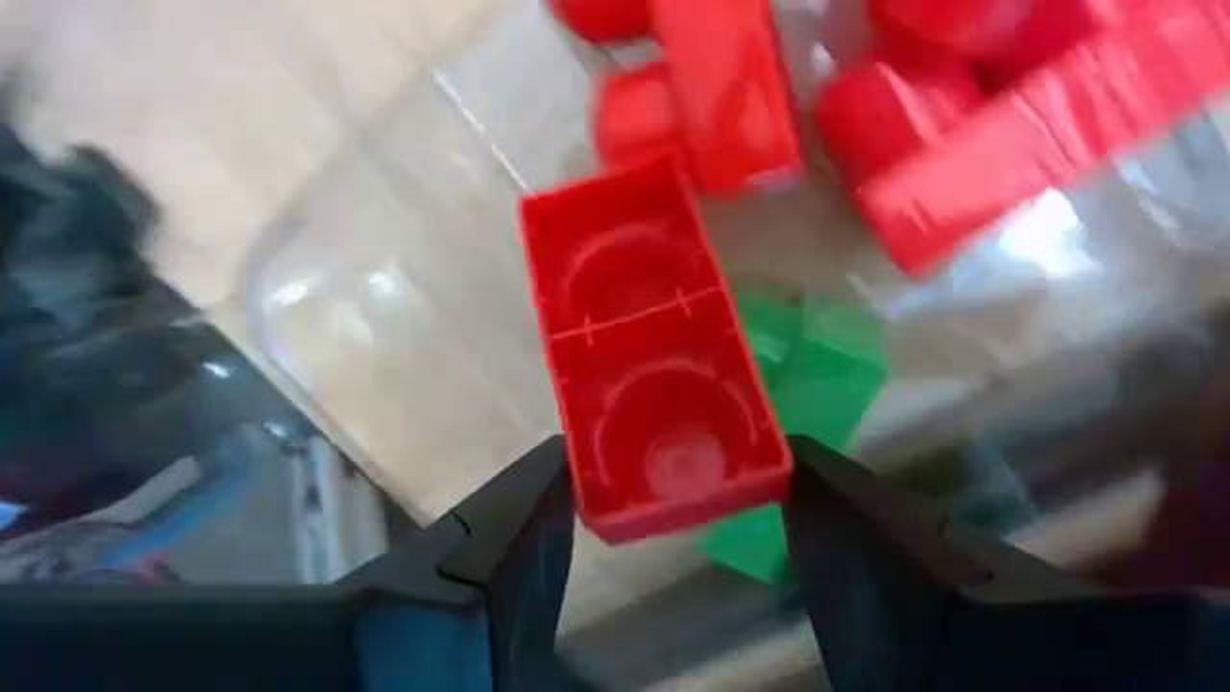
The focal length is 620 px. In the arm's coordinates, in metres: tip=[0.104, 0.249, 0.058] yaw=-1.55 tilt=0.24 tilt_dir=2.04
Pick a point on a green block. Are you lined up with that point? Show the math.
Green block: pixel (817, 343)
Going straight down, the gripper lands at: (681, 453)
Offset right in the image ≈ 0.024 m
Offset up in the image ≈ 0.009 m
Image right, in the arm's axes = (cos(yaw), sin(yaw)) = (cos(-1.55), sin(-1.55)) = (0.021, -1.000)
Image up, in the arm's axes = (-sin(yaw), cos(yaw)) = (1.000, 0.021)
Move = offset right × image right + offset up × image up = 0.024 × (0.021, -1.000) + 0.009 × (1.000, 0.021) = (0.010, -0.024) m
Goal = tip + move = (0.104, 0.249) + (0.010, -0.024) = (0.114, 0.225) m
Length of the move = √(0.010² + (-0.024)²) = 0.026 m
Lined up (within 0.02 m)? 0.026 ≥ 0.02, so no
